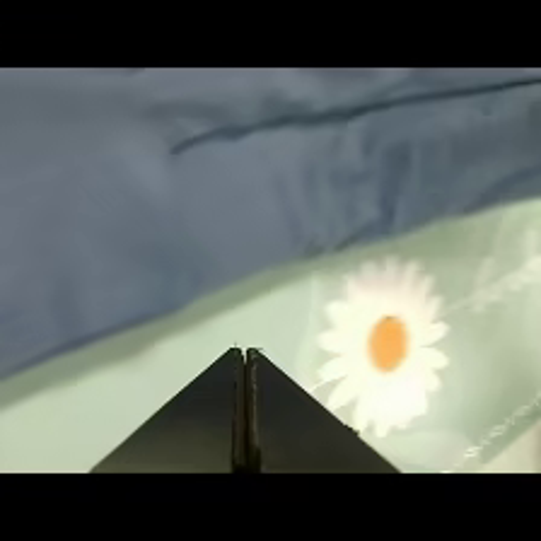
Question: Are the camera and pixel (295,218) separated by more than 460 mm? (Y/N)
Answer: N.

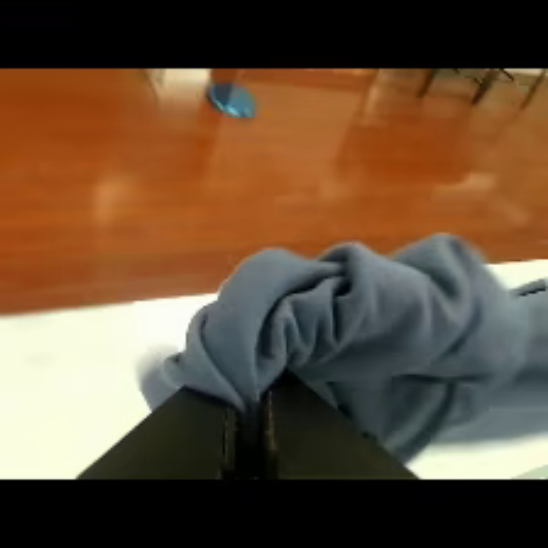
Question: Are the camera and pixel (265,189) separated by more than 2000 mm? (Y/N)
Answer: N.

